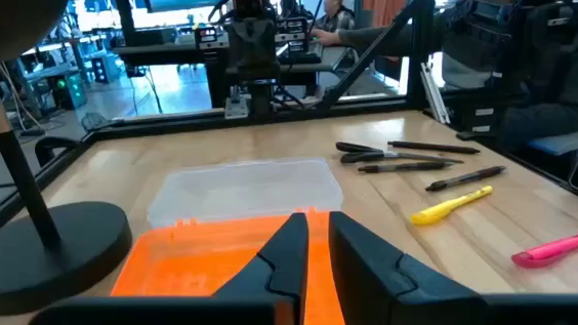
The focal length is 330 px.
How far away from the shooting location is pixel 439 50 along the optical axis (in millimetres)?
761

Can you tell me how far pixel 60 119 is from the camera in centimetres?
361.9

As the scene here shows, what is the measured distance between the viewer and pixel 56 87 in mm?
4081

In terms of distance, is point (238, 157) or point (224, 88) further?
point (224, 88)

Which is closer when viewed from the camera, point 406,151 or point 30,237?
point 30,237

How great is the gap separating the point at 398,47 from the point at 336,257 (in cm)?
77.0

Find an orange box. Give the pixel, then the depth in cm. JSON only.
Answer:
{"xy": [319, 245], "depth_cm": 34.9}

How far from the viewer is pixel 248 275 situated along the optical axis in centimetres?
6.5

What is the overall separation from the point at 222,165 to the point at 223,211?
5.58 inches

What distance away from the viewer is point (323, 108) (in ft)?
2.538

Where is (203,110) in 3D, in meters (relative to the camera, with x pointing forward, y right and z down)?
(0.835, -0.216, -0.132)

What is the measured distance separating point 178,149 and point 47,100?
173.36 inches

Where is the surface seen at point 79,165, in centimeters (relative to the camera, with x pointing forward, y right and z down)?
(60.3, -38.8, 0.6)

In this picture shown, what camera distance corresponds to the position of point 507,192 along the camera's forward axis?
0.435 meters

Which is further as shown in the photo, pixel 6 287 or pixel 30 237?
pixel 30 237

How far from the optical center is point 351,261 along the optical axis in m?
0.081

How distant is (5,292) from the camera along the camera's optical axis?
28.5 cm

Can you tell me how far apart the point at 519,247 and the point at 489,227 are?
0.125 ft
